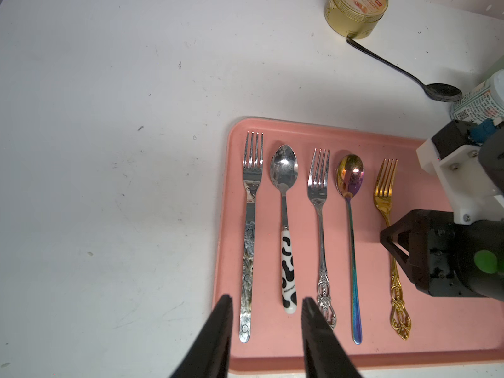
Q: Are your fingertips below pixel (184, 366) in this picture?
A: no
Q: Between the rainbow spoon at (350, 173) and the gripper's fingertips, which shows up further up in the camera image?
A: the rainbow spoon at (350, 173)
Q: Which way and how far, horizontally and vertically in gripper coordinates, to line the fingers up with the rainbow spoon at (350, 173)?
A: right by 10.5 cm, down by 2.3 cm
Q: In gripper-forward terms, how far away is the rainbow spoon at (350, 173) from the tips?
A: 18.8 cm
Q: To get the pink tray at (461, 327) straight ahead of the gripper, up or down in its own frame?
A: down
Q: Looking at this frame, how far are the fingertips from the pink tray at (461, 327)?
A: 31.8 cm
